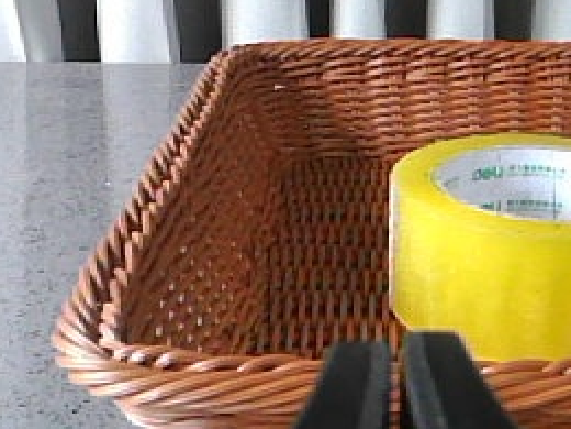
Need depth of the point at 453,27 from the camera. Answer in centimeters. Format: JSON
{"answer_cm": 77.3}

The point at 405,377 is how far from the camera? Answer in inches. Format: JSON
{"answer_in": 4.2}

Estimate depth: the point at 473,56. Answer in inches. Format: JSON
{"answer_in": 21.4}

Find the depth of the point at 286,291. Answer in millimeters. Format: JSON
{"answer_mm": 431}

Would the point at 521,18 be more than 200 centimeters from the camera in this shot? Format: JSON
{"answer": false}

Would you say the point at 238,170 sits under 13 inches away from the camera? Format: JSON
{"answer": false}

